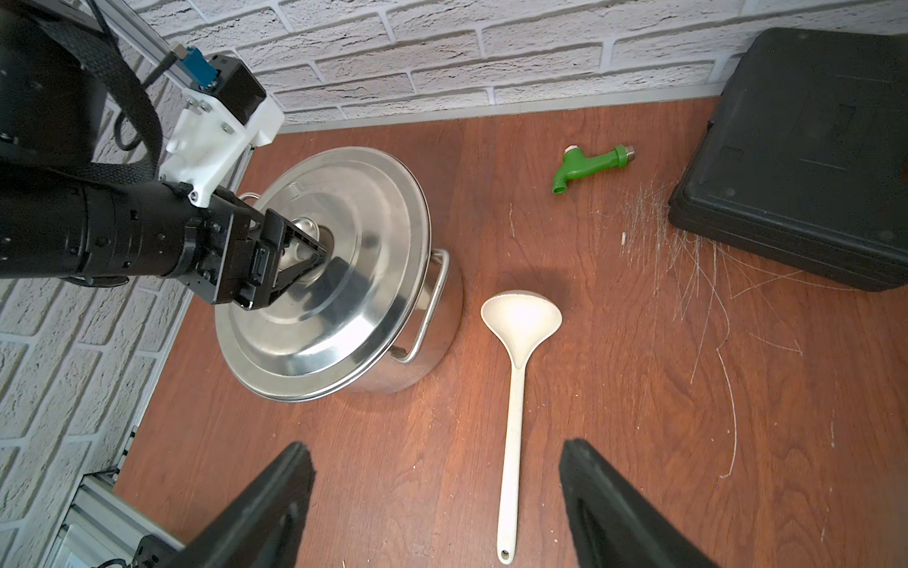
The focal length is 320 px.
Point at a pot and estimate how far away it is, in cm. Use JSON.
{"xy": [361, 326], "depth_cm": 29.0}
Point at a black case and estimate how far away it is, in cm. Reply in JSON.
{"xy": [792, 186], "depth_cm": 30.9}
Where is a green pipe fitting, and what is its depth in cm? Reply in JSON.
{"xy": [581, 166], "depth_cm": 43.8}
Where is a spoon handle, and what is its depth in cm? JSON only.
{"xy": [515, 405], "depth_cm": 37.4}
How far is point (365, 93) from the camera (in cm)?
60.8
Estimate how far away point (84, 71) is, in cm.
16.6
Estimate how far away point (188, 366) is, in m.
0.576
